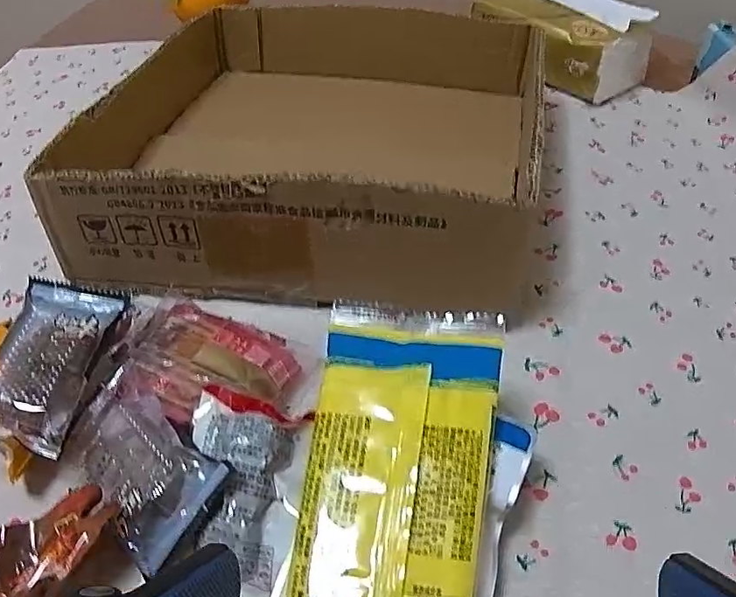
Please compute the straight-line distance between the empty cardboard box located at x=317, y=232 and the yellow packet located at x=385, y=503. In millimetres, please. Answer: 131 mm
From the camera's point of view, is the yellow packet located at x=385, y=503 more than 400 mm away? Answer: nope
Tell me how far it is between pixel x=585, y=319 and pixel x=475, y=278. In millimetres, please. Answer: 72 mm
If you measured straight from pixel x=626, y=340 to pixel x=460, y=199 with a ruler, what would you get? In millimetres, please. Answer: 122 mm
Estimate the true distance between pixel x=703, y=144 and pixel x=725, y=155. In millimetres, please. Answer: 20 mm
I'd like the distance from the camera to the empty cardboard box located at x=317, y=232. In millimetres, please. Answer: 294 mm
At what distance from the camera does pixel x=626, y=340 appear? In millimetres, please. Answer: 316 mm
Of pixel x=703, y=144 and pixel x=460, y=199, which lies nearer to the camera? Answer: pixel x=460, y=199
